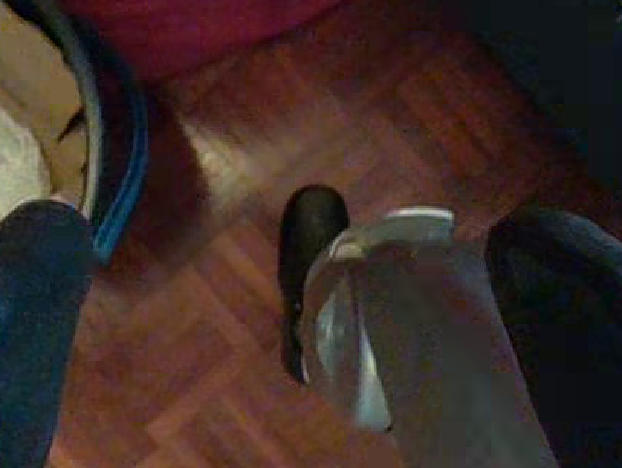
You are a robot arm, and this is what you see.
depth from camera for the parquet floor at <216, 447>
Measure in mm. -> approx. 632 millimeters
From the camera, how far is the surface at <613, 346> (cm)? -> approx. 7.6 centimeters
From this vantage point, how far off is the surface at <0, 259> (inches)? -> approx. 2.8 inches
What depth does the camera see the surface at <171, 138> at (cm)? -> approx. 61.0 centimeters
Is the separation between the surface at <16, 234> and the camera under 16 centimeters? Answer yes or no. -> yes
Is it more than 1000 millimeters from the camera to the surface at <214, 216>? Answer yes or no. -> no
